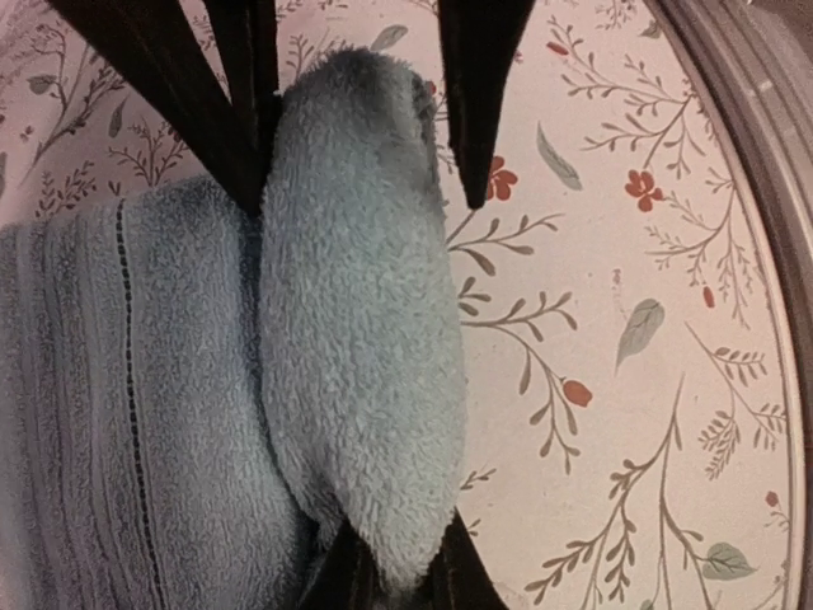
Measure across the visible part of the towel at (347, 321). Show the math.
True size ≈ 4.2 cm
Edges: (259, 326), (457, 316)
Size in pixels = sqrt((457 - 259)^2 + (326 - 316)^2) = 198 px
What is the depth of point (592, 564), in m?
0.110
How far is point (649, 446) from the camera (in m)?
0.121
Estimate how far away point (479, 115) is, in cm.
7.3
